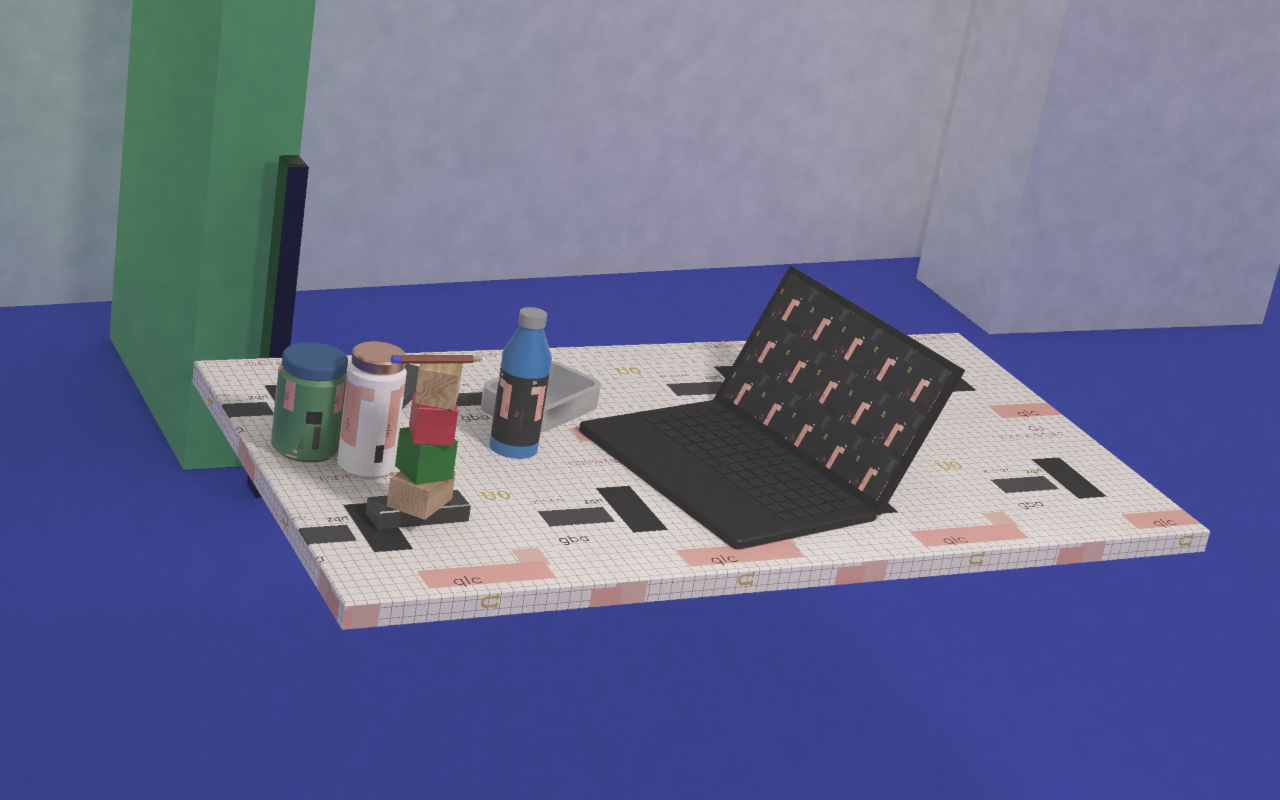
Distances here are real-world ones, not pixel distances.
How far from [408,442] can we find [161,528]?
183.1cm

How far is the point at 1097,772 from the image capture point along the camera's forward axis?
383.0cm

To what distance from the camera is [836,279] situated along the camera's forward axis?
18.837 ft

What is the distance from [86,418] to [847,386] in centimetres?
219.4

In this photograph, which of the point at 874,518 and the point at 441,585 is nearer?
the point at 441,585

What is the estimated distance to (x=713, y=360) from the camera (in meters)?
2.91

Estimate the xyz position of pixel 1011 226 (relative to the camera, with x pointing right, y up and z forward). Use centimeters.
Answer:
(87.1, 40.7, 545.5)

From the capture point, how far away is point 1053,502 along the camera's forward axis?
2.69 metres

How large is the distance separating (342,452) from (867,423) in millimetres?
588

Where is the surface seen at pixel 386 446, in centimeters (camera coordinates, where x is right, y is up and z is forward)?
(-26.8, -4.9, 245.6)

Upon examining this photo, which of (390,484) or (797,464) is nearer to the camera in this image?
(390,484)

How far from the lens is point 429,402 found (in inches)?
91.77

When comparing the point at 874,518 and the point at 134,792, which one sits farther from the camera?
the point at 134,792

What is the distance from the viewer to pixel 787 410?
105.93 inches

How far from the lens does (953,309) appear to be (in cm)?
568.0

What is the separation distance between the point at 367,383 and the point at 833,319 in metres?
0.58

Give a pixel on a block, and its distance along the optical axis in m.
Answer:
(424,459), 2.351 m

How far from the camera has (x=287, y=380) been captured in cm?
244.6
